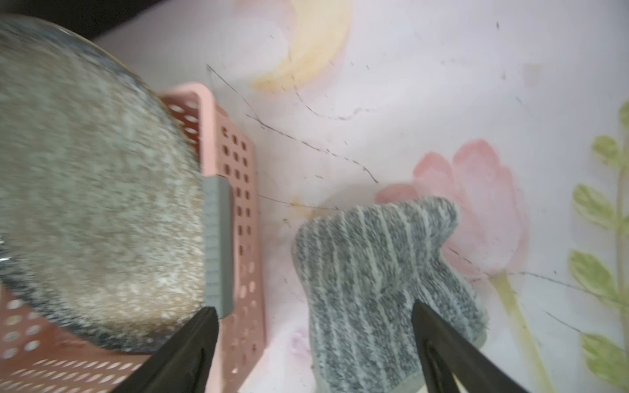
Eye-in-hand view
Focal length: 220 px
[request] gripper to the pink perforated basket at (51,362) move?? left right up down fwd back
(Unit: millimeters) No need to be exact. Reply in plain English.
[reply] Roughly 273 mm to the left, 164 mm down and 67 mm forward.
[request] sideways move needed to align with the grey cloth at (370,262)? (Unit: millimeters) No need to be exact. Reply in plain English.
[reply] Should be 37 mm to the right.
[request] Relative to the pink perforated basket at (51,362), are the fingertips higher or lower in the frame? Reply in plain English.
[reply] The fingertips are higher in the frame.
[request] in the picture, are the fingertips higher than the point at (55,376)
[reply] Yes.
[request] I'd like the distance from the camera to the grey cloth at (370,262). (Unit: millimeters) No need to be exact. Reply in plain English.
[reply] Maybe 141 mm.
